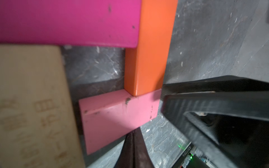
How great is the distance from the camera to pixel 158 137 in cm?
13.7

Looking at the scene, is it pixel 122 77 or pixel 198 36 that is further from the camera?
pixel 198 36

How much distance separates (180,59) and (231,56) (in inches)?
11.27

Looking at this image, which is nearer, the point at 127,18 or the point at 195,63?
the point at 127,18

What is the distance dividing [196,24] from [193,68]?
55mm

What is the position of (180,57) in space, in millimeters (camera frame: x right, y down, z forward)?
(52, -24, 106)

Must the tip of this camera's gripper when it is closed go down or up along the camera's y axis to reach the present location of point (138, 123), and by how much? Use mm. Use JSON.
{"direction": "up", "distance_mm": 19}

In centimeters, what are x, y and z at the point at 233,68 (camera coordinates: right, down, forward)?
(39.3, -4.5, 37.1)

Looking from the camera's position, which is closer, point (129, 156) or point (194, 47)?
point (129, 156)

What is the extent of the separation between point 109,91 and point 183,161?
1.048 feet

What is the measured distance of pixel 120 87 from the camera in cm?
6.9

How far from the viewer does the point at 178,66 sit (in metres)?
0.11

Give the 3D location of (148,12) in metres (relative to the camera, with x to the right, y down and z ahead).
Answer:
(0.007, -0.032, 0.047)

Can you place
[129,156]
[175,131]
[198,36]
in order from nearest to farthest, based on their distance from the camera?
[129,156] < [198,36] < [175,131]

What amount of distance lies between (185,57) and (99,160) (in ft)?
0.43

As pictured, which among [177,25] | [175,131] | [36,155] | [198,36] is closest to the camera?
[36,155]

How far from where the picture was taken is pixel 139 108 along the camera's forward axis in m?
0.07

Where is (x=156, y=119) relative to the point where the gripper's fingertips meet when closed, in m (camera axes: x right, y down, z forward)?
(0.028, -0.005, 0.022)

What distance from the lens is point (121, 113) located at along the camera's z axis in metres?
0.06

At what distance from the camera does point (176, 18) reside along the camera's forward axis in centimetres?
8.2

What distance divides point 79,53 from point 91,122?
0.03 m

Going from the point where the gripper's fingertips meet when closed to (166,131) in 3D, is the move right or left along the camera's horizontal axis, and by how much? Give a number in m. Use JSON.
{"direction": "right", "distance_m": 0.053}

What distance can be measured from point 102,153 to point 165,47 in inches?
3.67

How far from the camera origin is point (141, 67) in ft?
0.19

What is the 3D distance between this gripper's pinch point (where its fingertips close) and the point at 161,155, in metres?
0.12

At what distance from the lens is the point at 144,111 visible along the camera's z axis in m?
0.07

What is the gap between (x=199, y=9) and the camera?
0.325 ft
